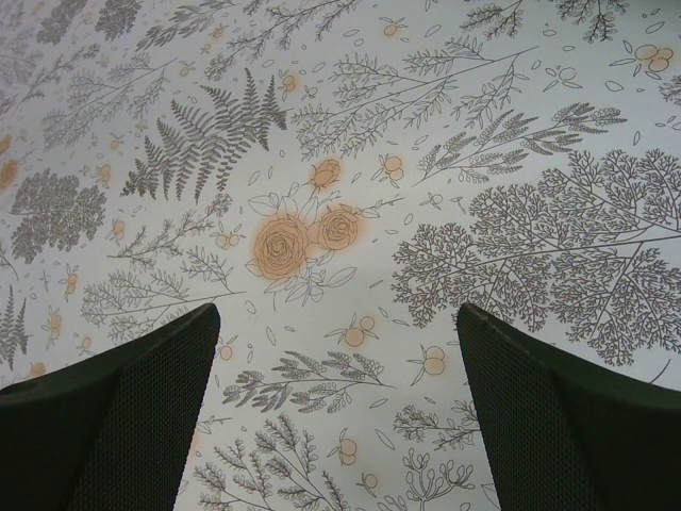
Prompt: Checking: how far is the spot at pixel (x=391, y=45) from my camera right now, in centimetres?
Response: 27.4

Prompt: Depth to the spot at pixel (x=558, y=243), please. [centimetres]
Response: 21.1

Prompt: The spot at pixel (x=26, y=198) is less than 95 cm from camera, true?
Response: yes

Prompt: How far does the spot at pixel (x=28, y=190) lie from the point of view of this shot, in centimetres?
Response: 39.3

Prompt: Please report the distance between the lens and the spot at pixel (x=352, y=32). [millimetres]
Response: 288

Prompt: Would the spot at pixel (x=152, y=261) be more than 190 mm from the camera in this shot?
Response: yes

